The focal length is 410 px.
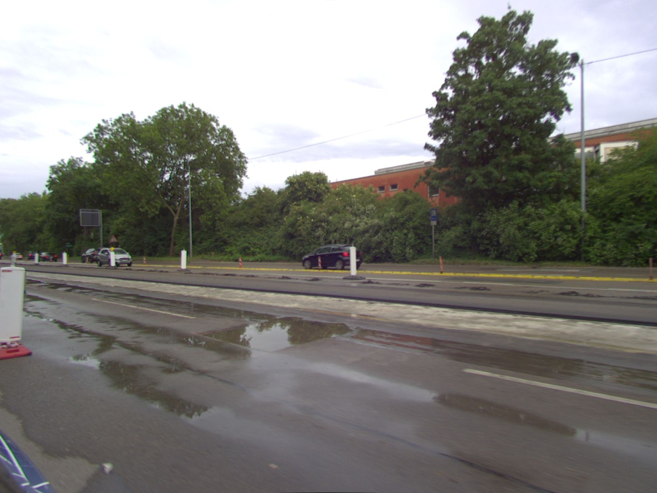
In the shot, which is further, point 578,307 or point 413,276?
point 413,276

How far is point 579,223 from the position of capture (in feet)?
64.5

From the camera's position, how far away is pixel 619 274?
606 inches

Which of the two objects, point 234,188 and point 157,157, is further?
point 234,188

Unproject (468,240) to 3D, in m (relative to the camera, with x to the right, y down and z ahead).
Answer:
(8.33, -0.31, 24.24)

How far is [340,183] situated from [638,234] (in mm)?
28285

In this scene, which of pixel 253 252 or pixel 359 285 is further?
pixel 253 252

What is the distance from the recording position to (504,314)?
8.11 m

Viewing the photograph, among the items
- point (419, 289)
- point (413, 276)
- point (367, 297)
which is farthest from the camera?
point (413, 276)

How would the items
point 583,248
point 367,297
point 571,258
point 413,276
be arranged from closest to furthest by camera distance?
1. point 367,297
2. point 413,276
3. point 583,248
4. point 571,258

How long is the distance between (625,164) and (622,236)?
187 inches

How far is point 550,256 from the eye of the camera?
68.3ft

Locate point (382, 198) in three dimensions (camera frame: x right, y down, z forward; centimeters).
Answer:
(507, -440, 3872)

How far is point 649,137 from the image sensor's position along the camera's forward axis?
66.0ft

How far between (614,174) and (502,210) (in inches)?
214

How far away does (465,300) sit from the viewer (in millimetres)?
9589

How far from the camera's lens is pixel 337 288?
12.7 metres

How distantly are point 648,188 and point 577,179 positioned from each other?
5.99 m

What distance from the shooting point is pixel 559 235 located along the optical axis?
2025 cm

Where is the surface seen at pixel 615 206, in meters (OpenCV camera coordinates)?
(13.36, -1.80, 18.92)

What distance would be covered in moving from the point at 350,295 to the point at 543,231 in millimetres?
14065

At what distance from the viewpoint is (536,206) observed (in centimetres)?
2349

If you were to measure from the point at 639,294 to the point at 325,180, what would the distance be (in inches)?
1241
